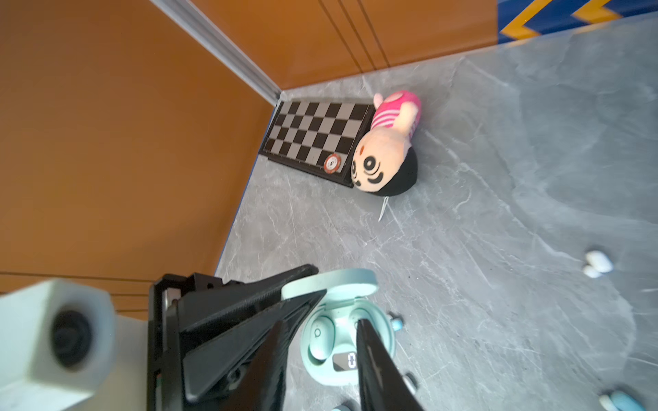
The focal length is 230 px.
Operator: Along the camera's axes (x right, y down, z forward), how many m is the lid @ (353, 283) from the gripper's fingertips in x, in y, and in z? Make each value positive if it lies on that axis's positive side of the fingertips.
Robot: (0.018, -0.009, 0.027)
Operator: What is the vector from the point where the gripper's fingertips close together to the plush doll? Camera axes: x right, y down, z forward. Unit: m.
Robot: (0.095, -0.099, 0.246)
